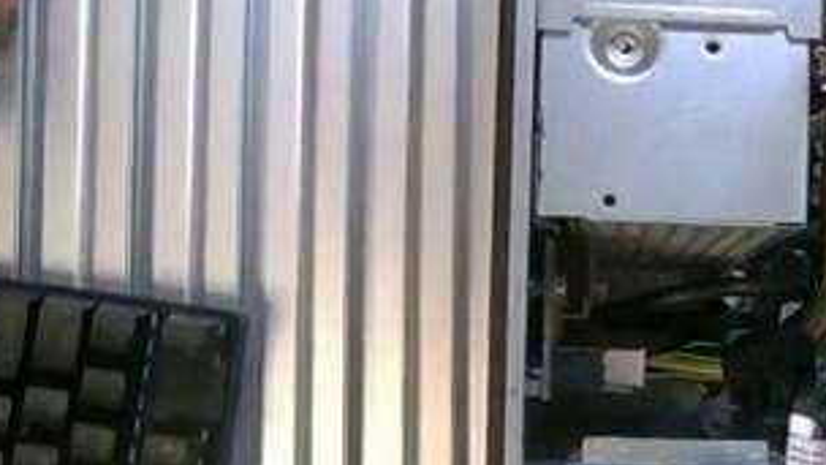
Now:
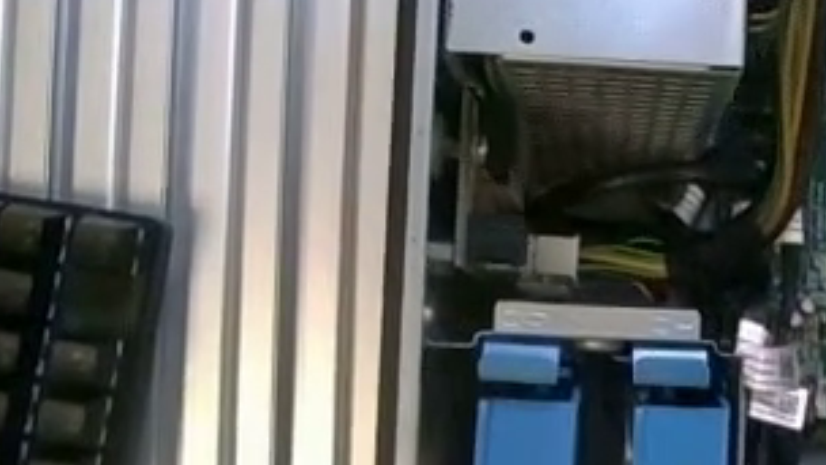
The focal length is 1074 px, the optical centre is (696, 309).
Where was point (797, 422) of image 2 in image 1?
out of view
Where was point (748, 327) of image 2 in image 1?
[799, 421]
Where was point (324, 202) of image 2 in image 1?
[389, 289]
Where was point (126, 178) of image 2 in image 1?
[202, 270]
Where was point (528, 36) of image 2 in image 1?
[610, 200]
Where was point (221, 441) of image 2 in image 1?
out of view
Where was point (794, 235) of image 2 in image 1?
out of view
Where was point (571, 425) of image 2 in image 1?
out of view
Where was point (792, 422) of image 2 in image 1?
out of view
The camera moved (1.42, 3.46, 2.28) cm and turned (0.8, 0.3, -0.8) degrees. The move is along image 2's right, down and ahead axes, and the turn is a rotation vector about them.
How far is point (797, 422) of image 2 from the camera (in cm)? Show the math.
In image 1: out of view, so can't triangulate
Depth ≈ 31.1 cm
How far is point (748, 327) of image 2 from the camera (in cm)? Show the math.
In image 1: (799, 421)
Lens distortion: small
Without the rotation = (799, 421) rotated by (-0.8, -0.3, 0.8) degrees = (792, 438)
Parallax in y = 438 − 327 = 111 px
Pixels from centre = 438 − 309 = 129 px
Depth = (focal length × move down − pixels from centre × move ahead) ÷ parallax = (1074 × 3.46 − 129 × 2.28) ÷ 111 = (3716.04 − 294.12) ÷ 111 = 3421.92 ÷ 111 = 30.8 cm
